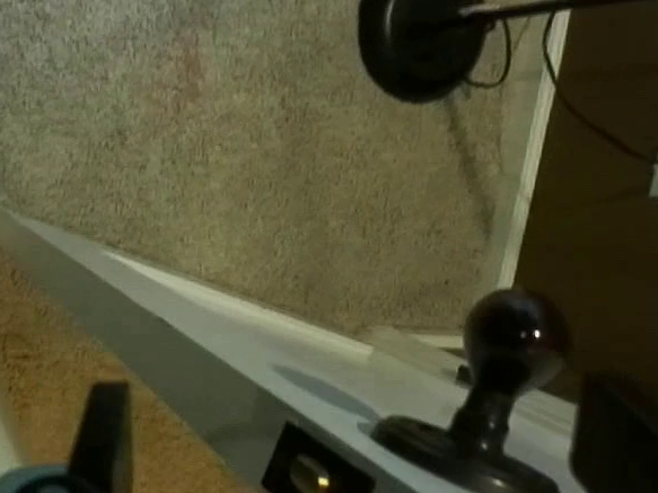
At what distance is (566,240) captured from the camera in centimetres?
138.0

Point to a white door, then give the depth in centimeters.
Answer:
(205,408), 34.5 centimeters

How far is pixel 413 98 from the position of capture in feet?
4.290

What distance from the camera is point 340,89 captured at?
1.278 m

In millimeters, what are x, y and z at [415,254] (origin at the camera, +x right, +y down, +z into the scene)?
(137, 15, 1389)

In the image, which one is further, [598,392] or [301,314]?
[301,314]

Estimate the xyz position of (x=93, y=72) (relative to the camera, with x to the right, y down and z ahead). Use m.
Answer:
(-0.314, -0.232, 1.089)

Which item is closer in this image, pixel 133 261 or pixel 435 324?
pixel 133 261

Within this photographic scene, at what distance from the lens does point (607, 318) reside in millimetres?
1282

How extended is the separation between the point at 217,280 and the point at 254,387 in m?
0.911

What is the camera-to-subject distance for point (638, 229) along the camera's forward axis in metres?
1.263

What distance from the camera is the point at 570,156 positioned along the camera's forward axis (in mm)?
1399

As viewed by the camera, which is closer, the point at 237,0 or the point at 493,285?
the point at 237,0

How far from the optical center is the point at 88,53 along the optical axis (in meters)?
1.083

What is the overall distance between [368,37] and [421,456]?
1.074 m

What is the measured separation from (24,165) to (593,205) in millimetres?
847

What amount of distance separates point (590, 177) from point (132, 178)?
703 millimetres

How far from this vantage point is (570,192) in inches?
54.63
